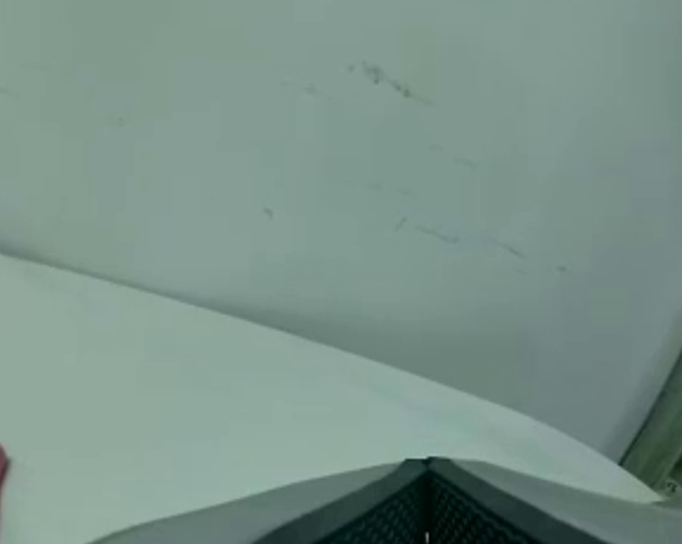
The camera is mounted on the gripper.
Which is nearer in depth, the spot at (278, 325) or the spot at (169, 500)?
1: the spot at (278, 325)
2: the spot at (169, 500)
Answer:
2
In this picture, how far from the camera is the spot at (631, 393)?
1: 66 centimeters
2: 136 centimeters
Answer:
1
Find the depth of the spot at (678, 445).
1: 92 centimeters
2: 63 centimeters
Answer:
2
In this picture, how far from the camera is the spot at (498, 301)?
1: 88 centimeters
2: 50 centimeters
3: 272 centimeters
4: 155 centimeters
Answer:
2
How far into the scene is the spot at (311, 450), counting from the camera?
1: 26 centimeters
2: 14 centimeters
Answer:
1
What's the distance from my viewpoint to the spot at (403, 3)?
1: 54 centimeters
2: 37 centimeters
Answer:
2
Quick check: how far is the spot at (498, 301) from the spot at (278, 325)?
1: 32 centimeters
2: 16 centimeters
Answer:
1
